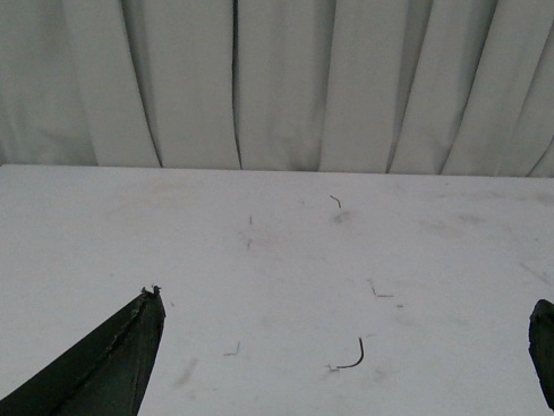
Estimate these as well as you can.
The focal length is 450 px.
the depth at pixel (249,278)?
a. 34 centimetres
b. 23 centimetres
c. 73 centimetres
d. 50 centimetres
d.
the depth at pixel (155,9)?
a. 56 centimetres
b. 39 centimetres
a.
the depth at pixel (148,167)?
a. 39 centimetres
b. 71 centimetres
c. 21 centimetres
b.
the depth at pixel (290,214)?
a. 60 centimetres
b. 38 centimetres
a.
the depth at pixel (391,170)?
a. 70 centimetres
b. 106 centimetres
a.
the depth at pixel (178,127)?
a. 66 centimetres
b. 124 centimetres
c. 437 centimetres
d. 233 centimetres
a.
Let me check the distance from pixel (290,214) to pixel (521,213).
a. 50 centimetres
b. 32 centimetres
b.
